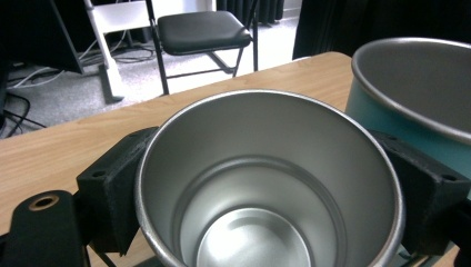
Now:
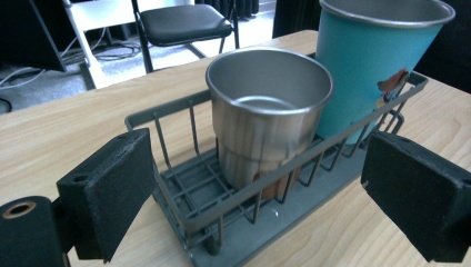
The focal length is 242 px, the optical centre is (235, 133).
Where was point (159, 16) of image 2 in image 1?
[176, 23]
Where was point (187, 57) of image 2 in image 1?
[205, 63]
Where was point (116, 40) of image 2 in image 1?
[136, 42]
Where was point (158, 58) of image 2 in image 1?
[176, 62]
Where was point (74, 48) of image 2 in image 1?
[95, 49]
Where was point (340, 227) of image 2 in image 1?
out of view
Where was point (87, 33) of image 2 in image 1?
[107, 36]
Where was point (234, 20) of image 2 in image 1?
[254, 30]
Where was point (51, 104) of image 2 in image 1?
[24, 137]
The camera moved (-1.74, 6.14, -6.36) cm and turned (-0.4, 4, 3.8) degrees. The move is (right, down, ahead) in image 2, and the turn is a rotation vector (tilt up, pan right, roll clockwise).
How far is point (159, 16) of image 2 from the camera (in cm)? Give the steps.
Match in image 1: (176, 23)
Lens distortion: small
Without the rotation = (176, 23) rotated by (0.4, -4, -3.8) degrees = (150, 23)
Shift in x = 150 - 159 = -9 px, too small to triangulate
Depth: about 109.8 cm
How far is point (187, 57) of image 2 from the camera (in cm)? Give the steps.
Match in image 1: (205, 63)
Lens distortion: small
Without the rotation = (205, 63) rotated by (0.4, -4, -3.8) degrees = (183, 63)
Shift in y = 63 - 57 = 6 px, too small to triangulate
Depth: about 171.5 cm
